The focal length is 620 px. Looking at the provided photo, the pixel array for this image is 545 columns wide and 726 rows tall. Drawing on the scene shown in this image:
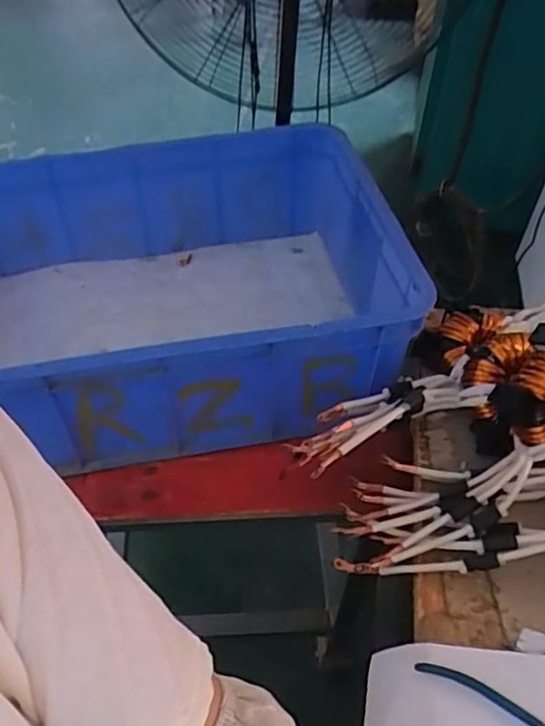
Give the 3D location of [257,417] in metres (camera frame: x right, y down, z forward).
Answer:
(-0.020, 0.069, 0.766)

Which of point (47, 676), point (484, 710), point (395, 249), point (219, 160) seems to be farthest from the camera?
point (219, 160)

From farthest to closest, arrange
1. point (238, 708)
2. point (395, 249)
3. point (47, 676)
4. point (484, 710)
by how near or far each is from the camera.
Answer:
point (395, 249) > point (484, 710) > point (238, 708) > point (47, 676)

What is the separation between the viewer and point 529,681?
0.524m

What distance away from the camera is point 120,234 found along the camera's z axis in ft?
3.149

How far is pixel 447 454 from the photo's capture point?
0.722 m

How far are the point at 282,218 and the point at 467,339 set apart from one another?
371mm

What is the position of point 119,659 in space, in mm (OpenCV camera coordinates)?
(-66, 127, 254)

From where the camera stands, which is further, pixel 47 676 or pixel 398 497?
pixel 398 497

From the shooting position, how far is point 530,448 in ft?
2.110

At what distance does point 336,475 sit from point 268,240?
0.455 m

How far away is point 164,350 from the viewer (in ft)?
2.016

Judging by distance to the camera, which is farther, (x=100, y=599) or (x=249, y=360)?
(x=249, y=360)

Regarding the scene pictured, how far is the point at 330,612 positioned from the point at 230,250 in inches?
25.85

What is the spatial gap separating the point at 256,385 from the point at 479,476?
260 mm

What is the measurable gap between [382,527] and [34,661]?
1.546 feet

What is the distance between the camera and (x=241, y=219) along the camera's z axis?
98.9cm

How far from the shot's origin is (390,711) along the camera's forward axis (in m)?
0.516

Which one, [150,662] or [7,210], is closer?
[150,662]

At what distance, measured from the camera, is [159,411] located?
0.710 m

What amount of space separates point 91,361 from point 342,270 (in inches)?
18.14

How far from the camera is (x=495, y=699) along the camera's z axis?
51.4cm

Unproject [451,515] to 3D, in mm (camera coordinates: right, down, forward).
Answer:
(183, 158, 636)
